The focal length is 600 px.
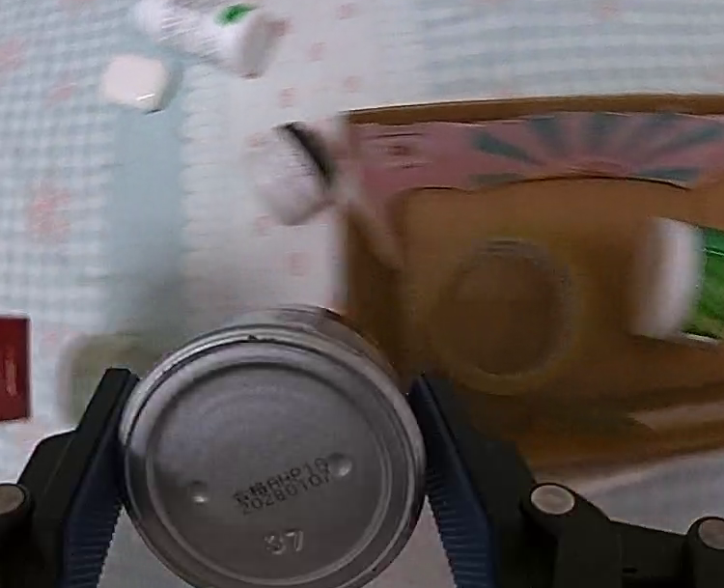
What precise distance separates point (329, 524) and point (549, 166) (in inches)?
11.51

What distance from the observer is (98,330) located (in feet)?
1.289

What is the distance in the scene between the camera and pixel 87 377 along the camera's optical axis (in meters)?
0.389

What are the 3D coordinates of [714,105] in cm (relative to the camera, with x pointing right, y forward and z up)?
(18.9, 26.0, 9.1)

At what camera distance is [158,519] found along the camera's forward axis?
89mm

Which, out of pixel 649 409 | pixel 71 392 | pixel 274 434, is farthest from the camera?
pixel 71 392

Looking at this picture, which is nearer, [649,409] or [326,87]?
[649,409]

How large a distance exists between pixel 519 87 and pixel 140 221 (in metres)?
0.283

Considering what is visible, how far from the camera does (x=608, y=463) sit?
245 mm

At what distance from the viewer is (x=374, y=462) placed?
3.52 inches

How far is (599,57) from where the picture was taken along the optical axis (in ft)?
1.207

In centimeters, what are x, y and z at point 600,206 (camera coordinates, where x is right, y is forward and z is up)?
(15.2, 35.1, 5.2)

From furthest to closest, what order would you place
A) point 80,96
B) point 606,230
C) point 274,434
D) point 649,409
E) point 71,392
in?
point 80,96, point 71,392, point 606,230, point 649,409, point 274,434

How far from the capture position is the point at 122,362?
1.273 feet

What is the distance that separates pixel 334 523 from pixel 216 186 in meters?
0.342

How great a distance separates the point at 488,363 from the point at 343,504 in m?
0.272

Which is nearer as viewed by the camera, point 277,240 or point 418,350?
point 418,350

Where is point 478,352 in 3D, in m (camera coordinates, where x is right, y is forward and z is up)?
(0.070, 0.352, -0.036)

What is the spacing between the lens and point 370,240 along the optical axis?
30.7 centimetres

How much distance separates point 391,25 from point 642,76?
0.185 meters

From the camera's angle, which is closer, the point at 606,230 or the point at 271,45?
the point at 606,230

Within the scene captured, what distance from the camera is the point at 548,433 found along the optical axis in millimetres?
298

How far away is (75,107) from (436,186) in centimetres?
29.6
